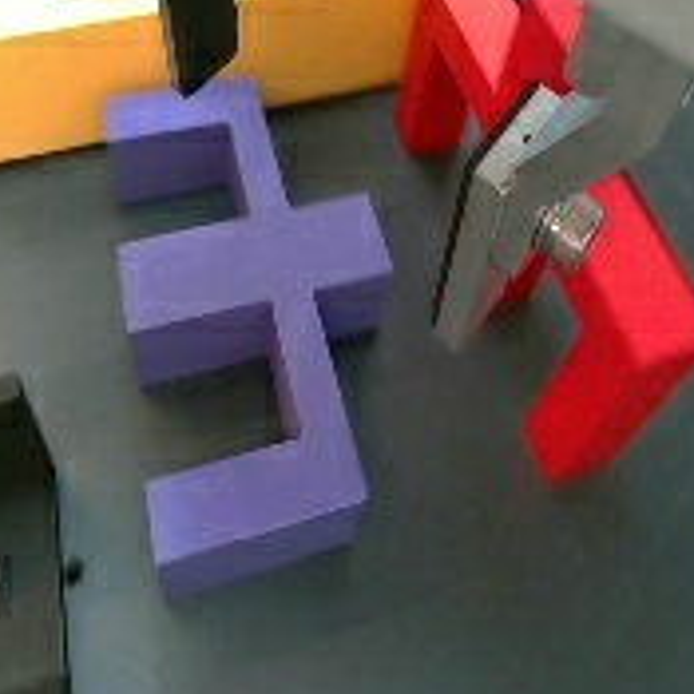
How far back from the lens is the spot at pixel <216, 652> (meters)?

0.202 m

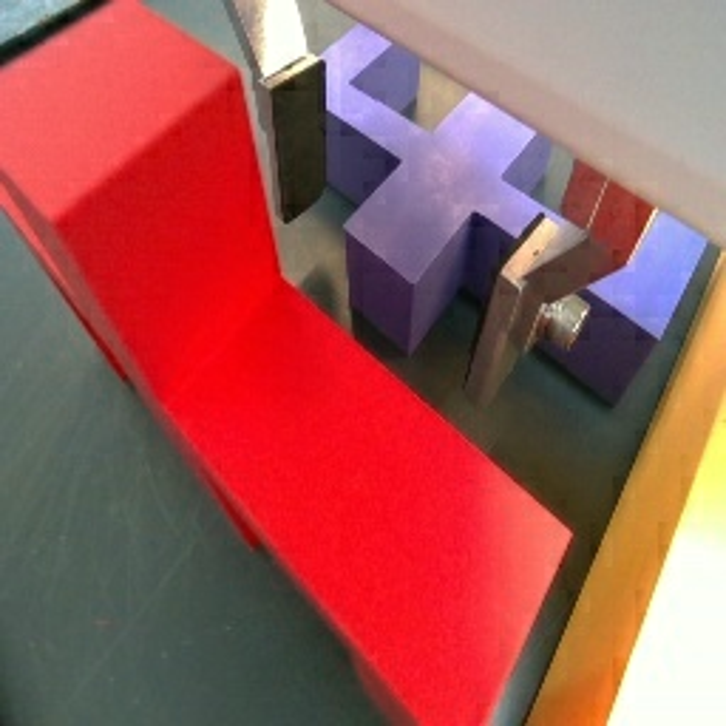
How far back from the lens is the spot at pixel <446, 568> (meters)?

0.065 m

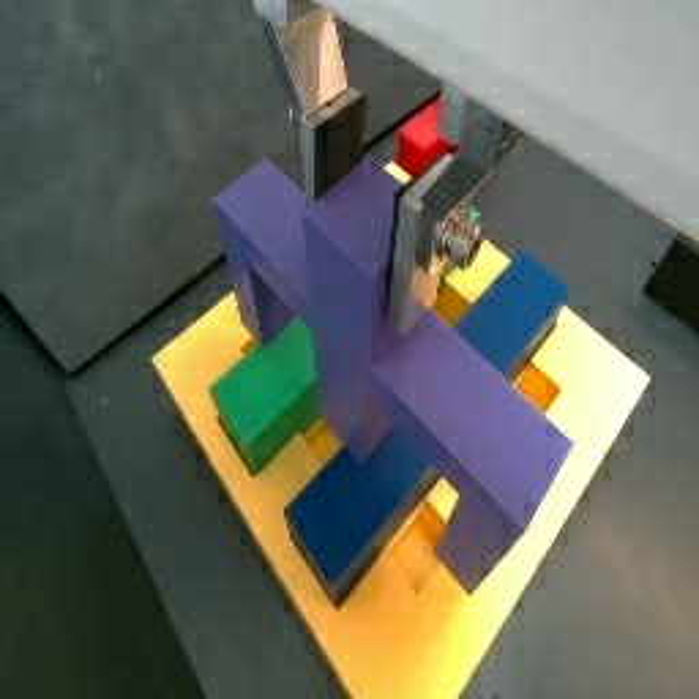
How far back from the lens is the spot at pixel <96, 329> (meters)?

0.344 m

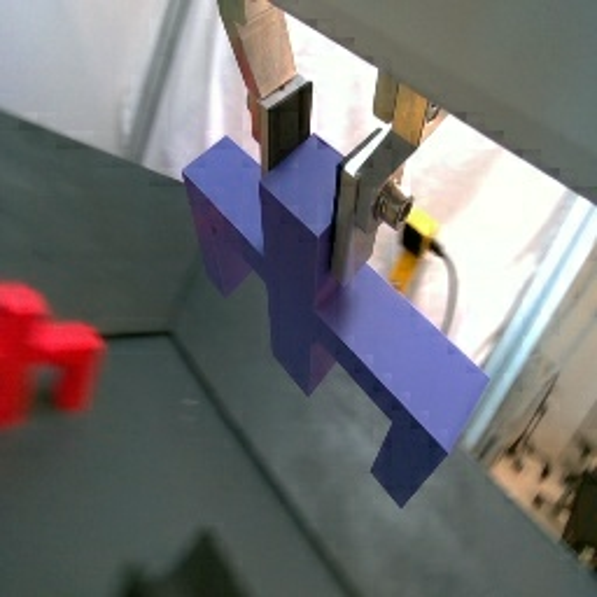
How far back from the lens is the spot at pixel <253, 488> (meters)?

0.463 m

